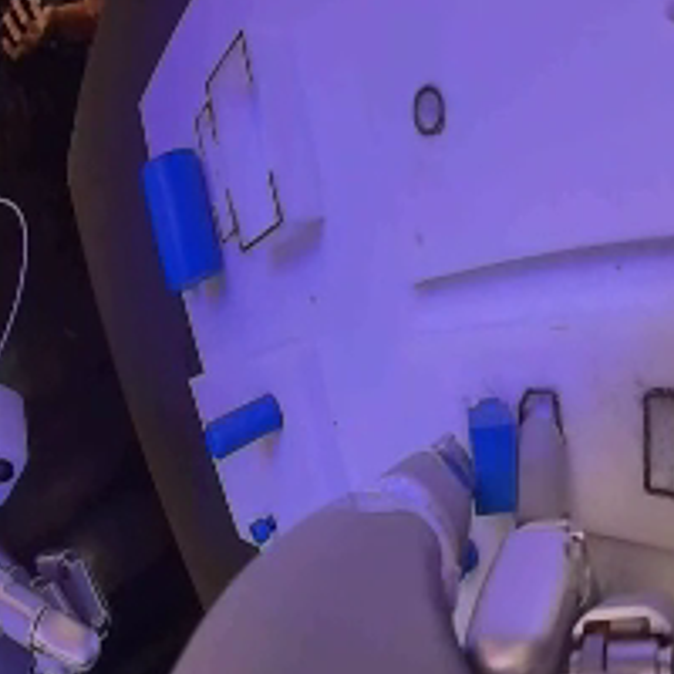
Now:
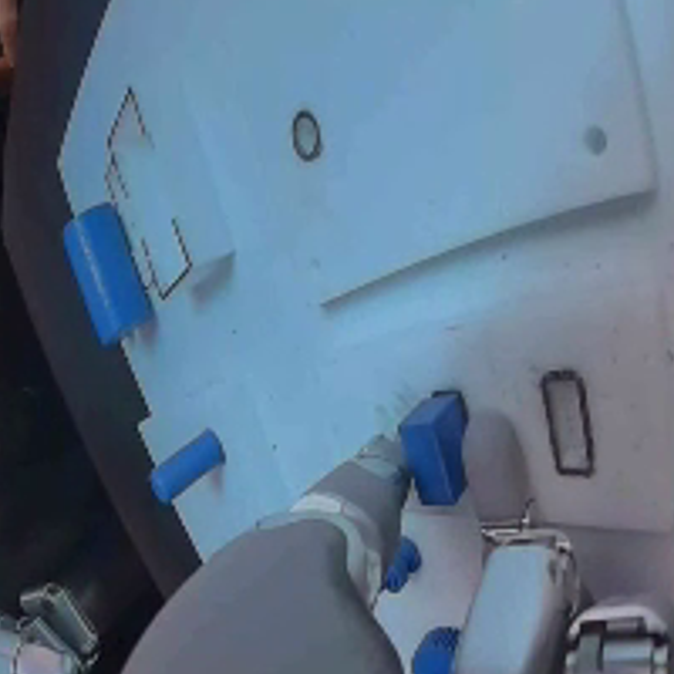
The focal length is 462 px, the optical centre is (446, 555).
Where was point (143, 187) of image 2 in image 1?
[237, 135]
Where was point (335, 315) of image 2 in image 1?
[430, 296]
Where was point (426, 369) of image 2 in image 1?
[522, 365]
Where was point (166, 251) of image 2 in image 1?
[255, 202]
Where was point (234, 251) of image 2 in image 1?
[325, 216]
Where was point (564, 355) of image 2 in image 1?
[671, 374]
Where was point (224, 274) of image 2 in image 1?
[311, 238]
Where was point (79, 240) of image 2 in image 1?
[158, 179]
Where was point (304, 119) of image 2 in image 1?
[429, 94]
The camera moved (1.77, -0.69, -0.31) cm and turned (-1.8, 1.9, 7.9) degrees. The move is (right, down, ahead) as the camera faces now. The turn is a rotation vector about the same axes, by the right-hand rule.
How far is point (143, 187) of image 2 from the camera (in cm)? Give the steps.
Match in image 1: (237, 135)
Lens distortion: too large to triangulate
Depth ≈ 14.5 cm
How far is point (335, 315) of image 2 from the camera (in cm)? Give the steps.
Match in image 1: (430, 296)
Lens distortion: too large to triangulate
Depth ≈ 14.9 cm
